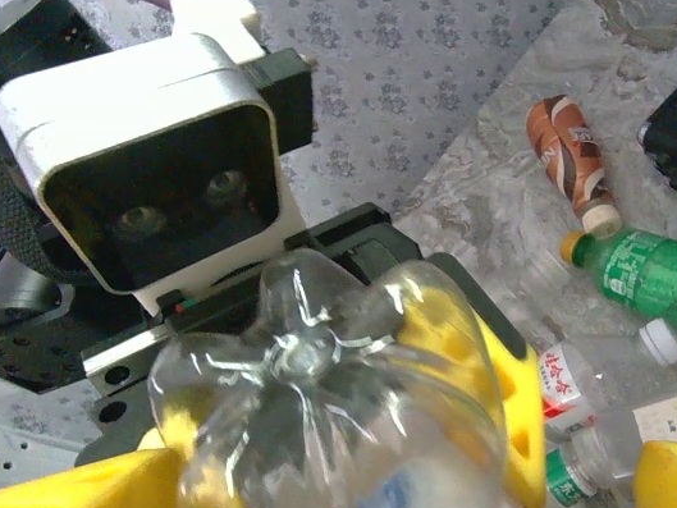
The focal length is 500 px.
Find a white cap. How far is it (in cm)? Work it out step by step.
Location: (661, 342)
Edges: (648, 324), (675, 362)
Size in the image = √((675 - 648)² + (362 - 324)²) = 47 px
Actual size ≈ 3.0 cm
Depth = focal length × actual size / size in the image = 500 × 3.0 / 47 = 31.9 cm
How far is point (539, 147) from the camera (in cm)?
50.9
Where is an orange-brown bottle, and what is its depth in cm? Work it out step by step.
Location: (561, 137)
Edges: (552, 180), (601, 155)
Size in the image = √((601 - 552)² + (180 - 155)²) = 55 px
Actual size ≈ 5.0 cm
Depth = focal length × actual size / size in the image = 500 × 5.0 / 55 = 45.5 cm
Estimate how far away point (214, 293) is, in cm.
14.7
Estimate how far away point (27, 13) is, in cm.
14.0
